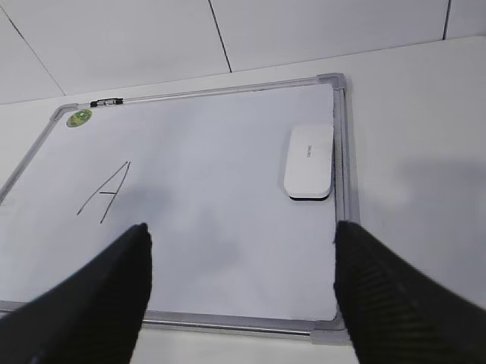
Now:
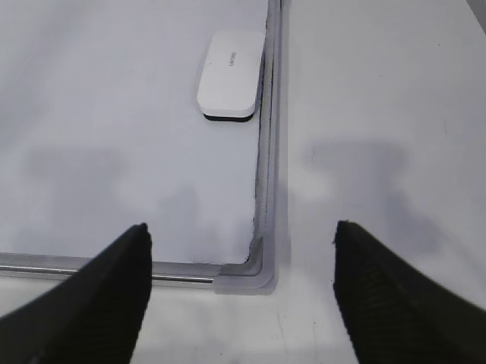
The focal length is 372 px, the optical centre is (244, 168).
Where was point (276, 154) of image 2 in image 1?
hidden
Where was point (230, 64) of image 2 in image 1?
[307, 156]
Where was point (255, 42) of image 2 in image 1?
[325, 134]
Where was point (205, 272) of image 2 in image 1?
[303, 327]
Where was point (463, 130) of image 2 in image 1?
out of view
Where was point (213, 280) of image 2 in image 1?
[310, 334]
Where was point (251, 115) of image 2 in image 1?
[327, 195]
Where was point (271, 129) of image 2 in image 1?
[345, 205]
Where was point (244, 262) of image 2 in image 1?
[332, 319]
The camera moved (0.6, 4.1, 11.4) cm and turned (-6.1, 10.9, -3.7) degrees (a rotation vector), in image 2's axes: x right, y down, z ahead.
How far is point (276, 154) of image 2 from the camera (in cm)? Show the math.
Same point in image 1: hidden, so can't triangulate
Estimated depth ≈ 37.4 cm
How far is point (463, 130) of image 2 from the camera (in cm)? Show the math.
Same point in image 1: out of view, so can't triangulate
Estimated depth ≈ 38.0 cm
